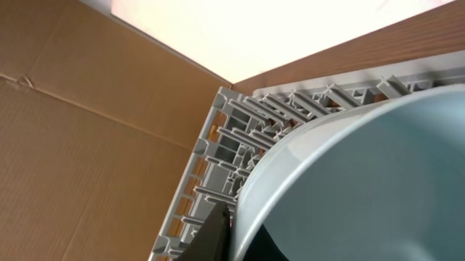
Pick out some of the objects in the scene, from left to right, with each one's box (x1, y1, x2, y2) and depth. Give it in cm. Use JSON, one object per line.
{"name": "brown cardboard box", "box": [0, 0, 226, 261], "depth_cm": 52.3}
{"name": "gray dish rack", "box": [149, 51, 465, 261], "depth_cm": 20.4}

